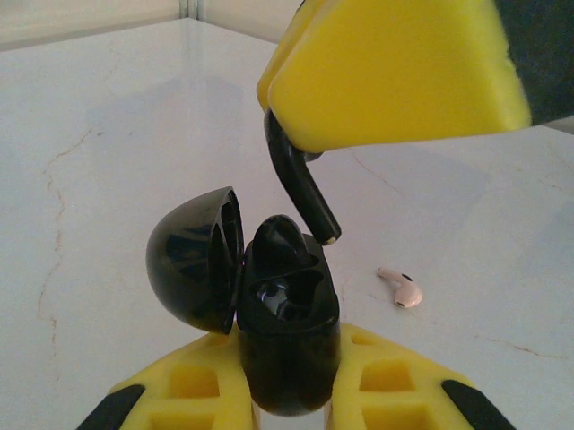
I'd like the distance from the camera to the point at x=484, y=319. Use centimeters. 21.8 cm from the camera.
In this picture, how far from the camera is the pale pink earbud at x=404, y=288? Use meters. About 0.215 m.
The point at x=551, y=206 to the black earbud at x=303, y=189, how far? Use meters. It comes to 0.364 m.
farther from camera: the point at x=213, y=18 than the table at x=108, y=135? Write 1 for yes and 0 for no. 1
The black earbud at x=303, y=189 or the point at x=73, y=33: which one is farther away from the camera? The point at x=73, y=33 sits farther back.
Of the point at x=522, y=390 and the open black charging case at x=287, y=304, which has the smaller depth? The open black charging case at x=287, y=304.
